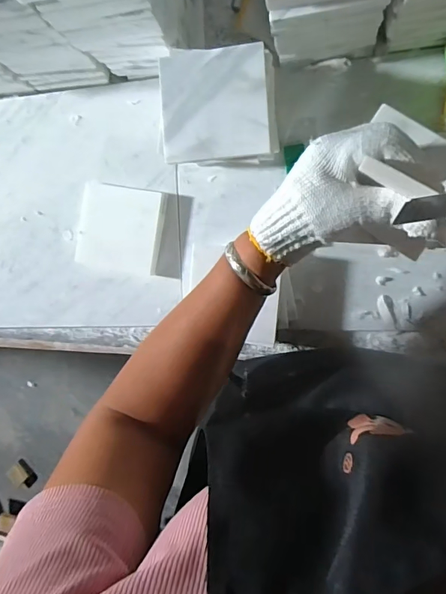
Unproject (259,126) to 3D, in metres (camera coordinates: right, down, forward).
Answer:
(0.034, -0.157, 0.366)

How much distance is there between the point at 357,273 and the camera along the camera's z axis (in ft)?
1.523

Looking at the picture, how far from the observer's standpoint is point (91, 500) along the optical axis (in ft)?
0.894

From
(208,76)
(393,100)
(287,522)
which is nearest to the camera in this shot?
(287,522)

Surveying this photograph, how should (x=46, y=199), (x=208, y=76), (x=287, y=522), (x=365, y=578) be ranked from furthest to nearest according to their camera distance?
(x=46, y=199), (x=208, y=76), (x=287, y=522), (x=365, y=578)

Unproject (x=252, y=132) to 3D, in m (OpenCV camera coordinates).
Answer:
(0.028, -0.151, 0.368)

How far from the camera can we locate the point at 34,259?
0.564m

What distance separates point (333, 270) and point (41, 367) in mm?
1357

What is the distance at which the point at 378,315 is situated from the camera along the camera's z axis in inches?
18.31

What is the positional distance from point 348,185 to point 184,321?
170 millimetres

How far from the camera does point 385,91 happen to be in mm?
432

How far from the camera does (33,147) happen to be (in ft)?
1.774

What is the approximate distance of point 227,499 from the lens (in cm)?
23.3

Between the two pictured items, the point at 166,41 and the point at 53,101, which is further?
the point at 53,101

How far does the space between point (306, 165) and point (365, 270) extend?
19.9 cm

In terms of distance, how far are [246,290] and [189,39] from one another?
1.012ft

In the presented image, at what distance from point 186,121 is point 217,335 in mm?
200

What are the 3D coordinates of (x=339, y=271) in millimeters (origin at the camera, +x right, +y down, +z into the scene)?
(132, -30, 469)

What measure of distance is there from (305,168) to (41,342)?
1.474 feet

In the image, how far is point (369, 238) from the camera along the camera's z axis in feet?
1.224

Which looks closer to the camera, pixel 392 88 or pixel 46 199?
pixel 392 88

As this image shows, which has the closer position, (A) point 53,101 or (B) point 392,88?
(B) point 392,88

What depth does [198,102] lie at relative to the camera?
1.224 feet
